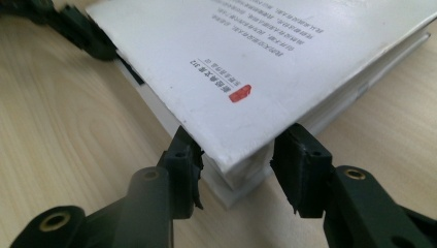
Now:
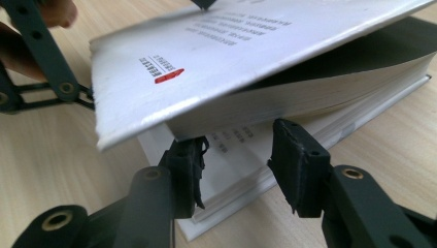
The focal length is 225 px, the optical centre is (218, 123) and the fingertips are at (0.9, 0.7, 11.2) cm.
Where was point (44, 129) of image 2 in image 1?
[42, 95]
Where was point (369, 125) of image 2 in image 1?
[377, 85]
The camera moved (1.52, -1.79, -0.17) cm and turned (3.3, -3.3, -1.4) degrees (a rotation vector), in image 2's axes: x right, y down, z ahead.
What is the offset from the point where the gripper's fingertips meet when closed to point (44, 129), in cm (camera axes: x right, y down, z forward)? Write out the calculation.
Match in image 1: (42, 95)
Lens distortion: small
With the camera's turn undone = (42, 95) rotated by (-3.3, 3.3, 1.4) degrees = (63, 105)
Parallax in y = 105 - 129 = -24 px
Pixels from centre = 105 - 123 = -18 px
Depth = (focal length * move down - pixels from centre * move ahead) / parallax = (225 * (-1.79) - (-18) * (-0.17)) / (-24) = (-402.75 - 3.06) / (-24) = -405.81 / (-24) = 16.9 cm
Right of the camera = (x - centre x) * depth / focal length = (44 - 218) * 16.9 / 225 = -13.1 cm
Down from the camera = (y - centre y) * depth / focal length = (129 - 123) * 16.9 / 225 = 0.5 cm
Offset = (right, down, depth) - fingertips = (-13.1, 0.5, 16.9) - (0.9, 0.7, 11.2) = (-14.0, -0.2, 5.7) cm
Would the fingertips close on that exact spot? no
